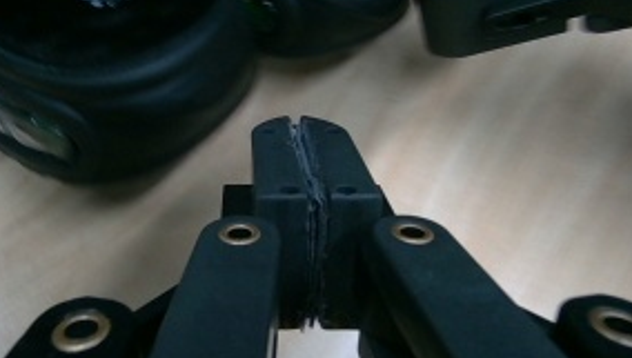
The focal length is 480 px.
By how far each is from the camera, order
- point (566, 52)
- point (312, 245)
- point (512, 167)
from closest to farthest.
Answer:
point (312, 245)
point (512, 167)
point (566, 52)

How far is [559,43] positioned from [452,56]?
0.096m

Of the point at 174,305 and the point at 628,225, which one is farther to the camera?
the point at 628,225

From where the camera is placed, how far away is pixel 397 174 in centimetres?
16.3

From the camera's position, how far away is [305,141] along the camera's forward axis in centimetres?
10.3

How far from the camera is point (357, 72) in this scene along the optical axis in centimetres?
18.2

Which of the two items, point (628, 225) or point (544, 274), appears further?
point (628, 225)

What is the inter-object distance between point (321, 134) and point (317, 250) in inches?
1.15

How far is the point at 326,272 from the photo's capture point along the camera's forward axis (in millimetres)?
86

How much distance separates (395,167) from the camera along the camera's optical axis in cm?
16.4

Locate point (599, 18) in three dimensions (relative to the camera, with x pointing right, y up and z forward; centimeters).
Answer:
(7.7, 4.4, 13.9)

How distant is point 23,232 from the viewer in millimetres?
119

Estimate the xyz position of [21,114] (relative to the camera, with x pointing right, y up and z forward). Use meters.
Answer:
(-0.065, 0.014, 0.099)

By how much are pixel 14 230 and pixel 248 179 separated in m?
0.066

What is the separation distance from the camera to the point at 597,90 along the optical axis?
215 millimetres

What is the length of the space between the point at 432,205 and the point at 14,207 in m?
0.124

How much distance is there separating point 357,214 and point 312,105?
0.297 ft

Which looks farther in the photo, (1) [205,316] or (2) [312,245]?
(2) [312,245]

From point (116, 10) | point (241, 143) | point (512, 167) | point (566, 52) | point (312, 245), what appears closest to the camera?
point (312, 245)

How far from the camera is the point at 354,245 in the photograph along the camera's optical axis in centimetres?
8.5

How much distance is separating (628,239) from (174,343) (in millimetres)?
173

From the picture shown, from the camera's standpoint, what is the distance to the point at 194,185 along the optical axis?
0.140m

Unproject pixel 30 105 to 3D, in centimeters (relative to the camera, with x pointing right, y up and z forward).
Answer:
(-6.1, 1.6, 9.6)
